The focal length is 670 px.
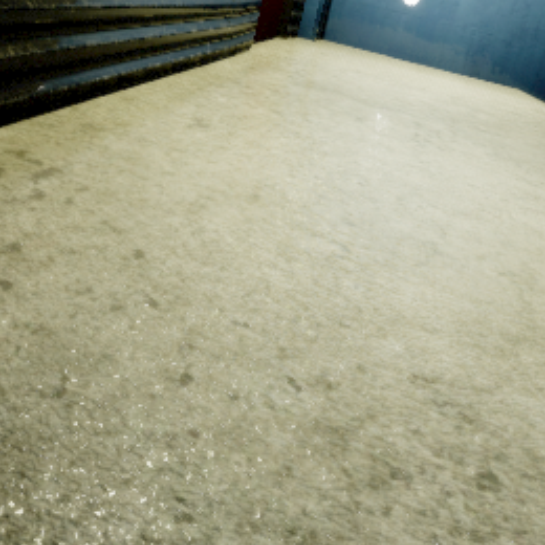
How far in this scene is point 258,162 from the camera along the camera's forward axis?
2.59m

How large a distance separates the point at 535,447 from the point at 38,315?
3.21 ft

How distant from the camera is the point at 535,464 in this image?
1.29 metres

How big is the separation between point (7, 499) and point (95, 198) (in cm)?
109

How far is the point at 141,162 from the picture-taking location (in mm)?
2285

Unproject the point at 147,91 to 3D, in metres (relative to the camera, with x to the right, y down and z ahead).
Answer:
(-0.63, -0.92, 3.27)

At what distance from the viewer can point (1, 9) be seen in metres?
2.03

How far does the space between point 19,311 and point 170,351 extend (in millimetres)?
303

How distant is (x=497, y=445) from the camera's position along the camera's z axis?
1.31 metres

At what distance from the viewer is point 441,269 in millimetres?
2024

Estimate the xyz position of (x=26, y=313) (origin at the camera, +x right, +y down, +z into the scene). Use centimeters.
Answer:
(-47, 7, 135)

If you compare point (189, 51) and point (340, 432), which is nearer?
point (340, 432)

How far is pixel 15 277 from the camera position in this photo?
1.45 metres

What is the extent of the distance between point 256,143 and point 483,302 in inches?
52.1

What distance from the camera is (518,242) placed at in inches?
95.3

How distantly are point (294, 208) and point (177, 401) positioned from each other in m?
1.11

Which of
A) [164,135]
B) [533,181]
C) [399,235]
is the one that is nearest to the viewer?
[399,235]

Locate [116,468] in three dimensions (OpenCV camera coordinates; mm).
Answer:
(-225, 272, 1059)

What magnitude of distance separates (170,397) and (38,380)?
0.22 meters

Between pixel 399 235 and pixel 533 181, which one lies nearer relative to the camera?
pixel 399 235

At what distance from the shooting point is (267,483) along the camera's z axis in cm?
110

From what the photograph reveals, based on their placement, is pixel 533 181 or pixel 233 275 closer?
pixel 233 275

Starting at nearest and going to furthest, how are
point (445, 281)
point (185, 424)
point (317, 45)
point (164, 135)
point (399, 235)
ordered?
point (185, 424) < point (445, 281) < point (399, 235) < point (164, 135) < point (317, 45)
